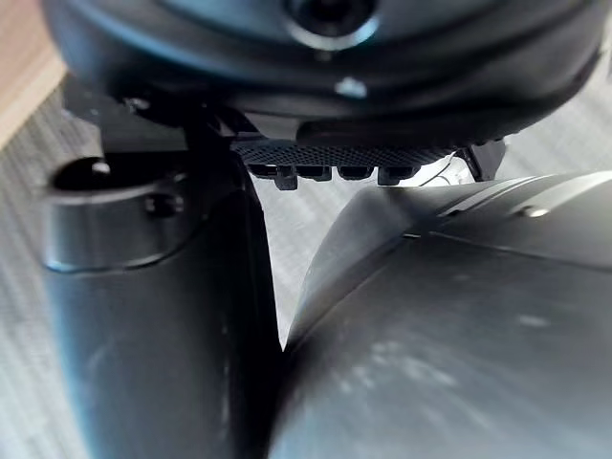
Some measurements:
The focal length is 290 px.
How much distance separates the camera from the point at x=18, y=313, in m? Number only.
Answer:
0.784
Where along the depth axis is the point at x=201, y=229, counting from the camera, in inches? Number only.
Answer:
1.8
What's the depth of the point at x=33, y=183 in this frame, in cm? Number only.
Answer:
78.7
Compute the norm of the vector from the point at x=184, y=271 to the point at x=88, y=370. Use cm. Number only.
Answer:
2.3
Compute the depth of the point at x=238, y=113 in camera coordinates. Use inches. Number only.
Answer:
2.1
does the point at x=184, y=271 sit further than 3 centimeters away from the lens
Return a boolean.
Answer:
True
